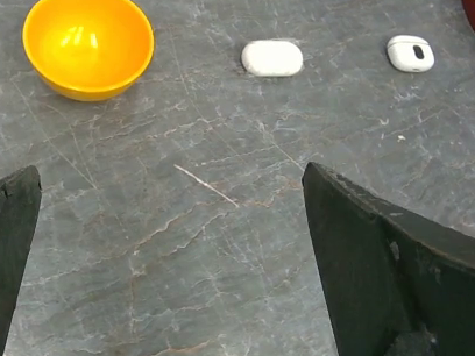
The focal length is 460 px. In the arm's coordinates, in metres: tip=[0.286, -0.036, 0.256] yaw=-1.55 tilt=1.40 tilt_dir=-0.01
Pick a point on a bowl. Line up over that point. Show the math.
Bowl: pixel (89, 40)
Where the gripper would land: (115, 291)
Error right in the image ~ -0.040 m
Error up in the image ~ 0.220 m
Image right, in the arm's axes = (cos(yaw), sin(yaw)) = (cos(-1.55), sin(-1.55)) = (0.021, -1.000)
Image up, in the arm's axes = (-sin(yaw), cos(yaw)) = (1.000, 0.021)
Move = error right * image right + error up * image up = -0.040 * (0.021, -1.000) + 0.220 * (1.000, 0.021) = (0.219, 0.045) m
Target = tip + move = (0.286, -0.036) + (0.219, 0.045) = (0.505, 0.009) m
Length of the move = sqrt(0.219**2 + 0.045**2) = 0.224 m
Already lined up (within 0.02 m)? 0.224 >= 0.02, so no
